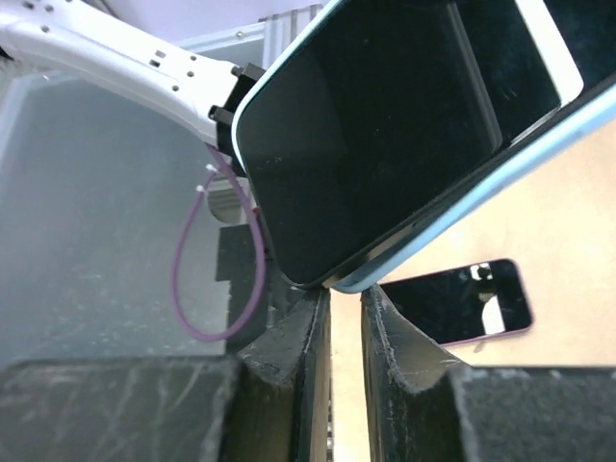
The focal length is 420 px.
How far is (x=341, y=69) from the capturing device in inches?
4.48

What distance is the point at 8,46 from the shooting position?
373 millimetres

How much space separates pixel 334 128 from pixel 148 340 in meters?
0.421

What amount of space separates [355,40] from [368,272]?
6.2 centimetres

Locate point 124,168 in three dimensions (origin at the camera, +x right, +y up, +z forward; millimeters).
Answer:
(-245, 84, 591)

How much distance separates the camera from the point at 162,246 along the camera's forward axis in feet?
1.690

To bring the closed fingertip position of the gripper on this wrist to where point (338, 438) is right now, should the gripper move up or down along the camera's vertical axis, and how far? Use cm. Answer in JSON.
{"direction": "down", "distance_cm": 15.9}

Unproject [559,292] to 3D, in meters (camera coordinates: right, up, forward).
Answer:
(0.232, -0.056, 0.361)

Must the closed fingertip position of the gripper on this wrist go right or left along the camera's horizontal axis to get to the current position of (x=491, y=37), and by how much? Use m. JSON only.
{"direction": "right", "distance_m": 0.026}

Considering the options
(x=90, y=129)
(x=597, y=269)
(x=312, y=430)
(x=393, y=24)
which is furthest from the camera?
(x=90, y=129)

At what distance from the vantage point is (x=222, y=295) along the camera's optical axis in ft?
1.519

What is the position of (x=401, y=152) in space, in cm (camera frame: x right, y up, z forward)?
(2.3, 1.9, 10.0)

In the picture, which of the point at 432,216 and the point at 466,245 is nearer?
the point at 432,216

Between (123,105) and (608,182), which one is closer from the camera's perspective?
(608,182)

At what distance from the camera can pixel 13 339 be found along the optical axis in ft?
1.720

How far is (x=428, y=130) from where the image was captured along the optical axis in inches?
3.75

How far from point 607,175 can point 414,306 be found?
0.238 m

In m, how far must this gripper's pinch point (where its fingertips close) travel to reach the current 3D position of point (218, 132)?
0.274

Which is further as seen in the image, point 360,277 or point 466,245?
point 466,245

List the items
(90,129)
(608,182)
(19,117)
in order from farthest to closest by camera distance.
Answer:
1. (19,117)
2. (90,129)
3. (608,182)

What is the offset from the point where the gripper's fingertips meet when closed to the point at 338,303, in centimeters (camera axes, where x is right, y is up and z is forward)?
(1.8, -4.6, 27.7)

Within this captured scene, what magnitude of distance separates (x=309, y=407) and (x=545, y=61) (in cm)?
8.0

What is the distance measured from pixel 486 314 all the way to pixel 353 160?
31.5 centimetres

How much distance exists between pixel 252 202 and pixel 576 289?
1.155 ft

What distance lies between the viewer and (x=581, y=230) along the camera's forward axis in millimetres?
378

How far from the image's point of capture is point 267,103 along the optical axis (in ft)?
0.430

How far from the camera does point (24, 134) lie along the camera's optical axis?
0.688 metres
